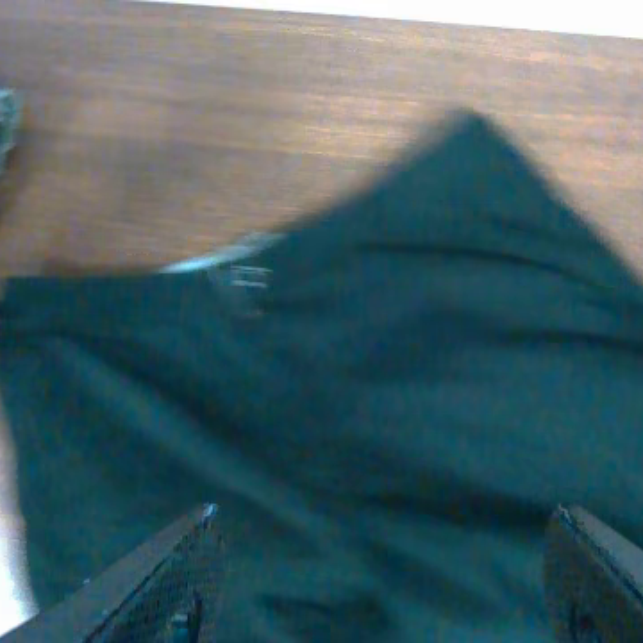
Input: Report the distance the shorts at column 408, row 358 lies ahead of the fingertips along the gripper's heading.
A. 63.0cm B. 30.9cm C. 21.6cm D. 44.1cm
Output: B
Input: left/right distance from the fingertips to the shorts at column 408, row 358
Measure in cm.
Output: Right by 1.7cm.
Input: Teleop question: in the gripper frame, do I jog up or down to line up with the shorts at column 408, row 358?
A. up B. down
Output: B
